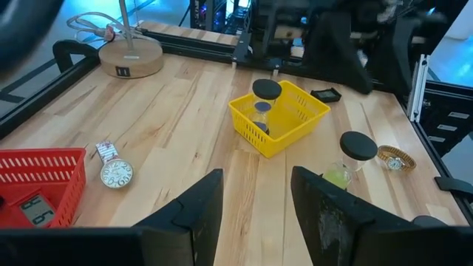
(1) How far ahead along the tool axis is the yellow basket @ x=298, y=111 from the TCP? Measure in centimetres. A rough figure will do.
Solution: 36 cm.
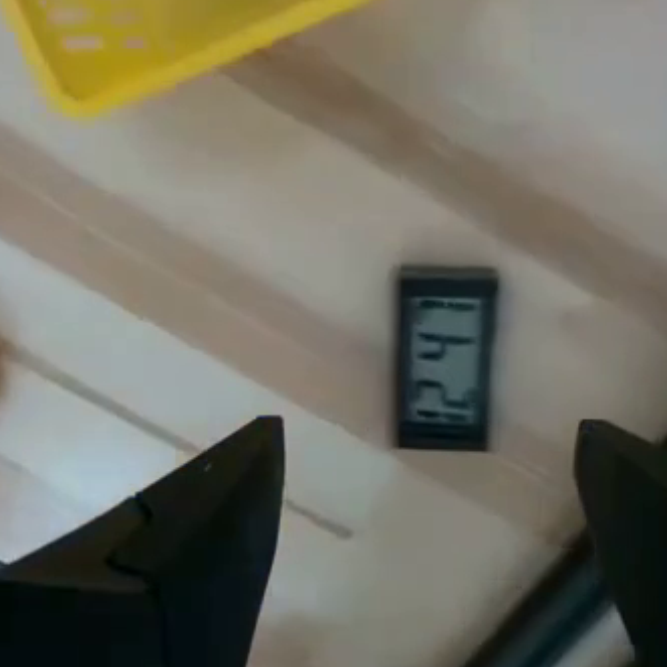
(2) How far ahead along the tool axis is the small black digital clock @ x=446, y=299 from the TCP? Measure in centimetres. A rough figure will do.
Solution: 11 cm.
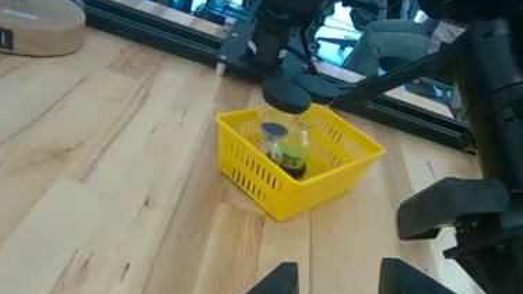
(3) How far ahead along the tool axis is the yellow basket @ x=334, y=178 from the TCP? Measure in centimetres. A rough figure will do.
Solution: 31 cm.
